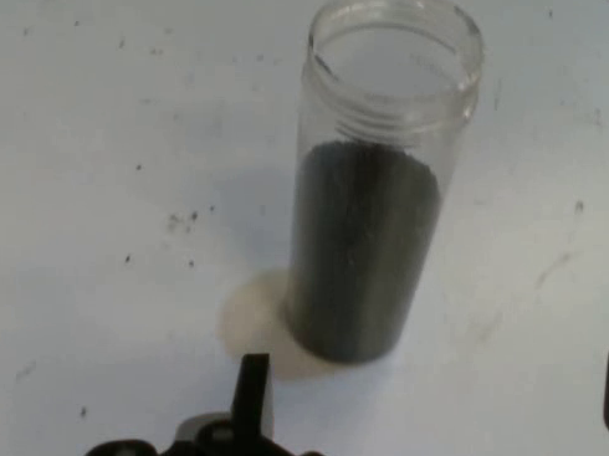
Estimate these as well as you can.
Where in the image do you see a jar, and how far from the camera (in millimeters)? (375, 184), 280 millimetres
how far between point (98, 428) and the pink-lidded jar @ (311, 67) Pink-lidded jar not found.
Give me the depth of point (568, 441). About 365 millimetres.
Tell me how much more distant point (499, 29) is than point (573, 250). About 124 millimetres.
